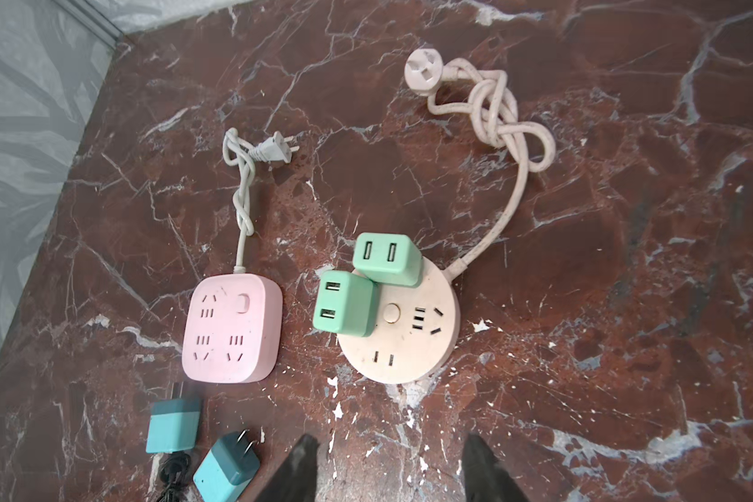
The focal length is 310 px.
If this camera image were flipped horizontally twice, which side of the plug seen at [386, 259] would the pink square socket be on: right or left?
left
Asked which side of the pink square socket the plug is on, which answer would be a lie, right or left?
left
